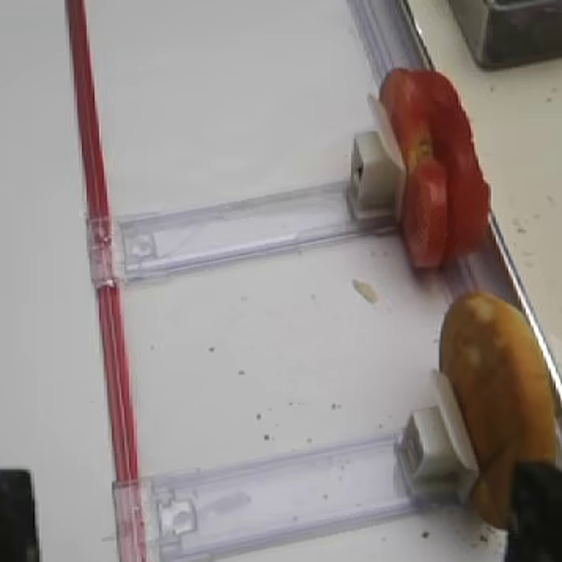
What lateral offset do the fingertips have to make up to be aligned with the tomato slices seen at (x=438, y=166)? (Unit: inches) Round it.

3 in right

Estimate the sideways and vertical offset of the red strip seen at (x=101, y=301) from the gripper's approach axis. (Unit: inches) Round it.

3 in left, then 2 in down

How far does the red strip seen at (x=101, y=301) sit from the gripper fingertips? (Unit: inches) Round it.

11 in

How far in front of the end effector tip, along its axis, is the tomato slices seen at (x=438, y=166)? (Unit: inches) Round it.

9 in

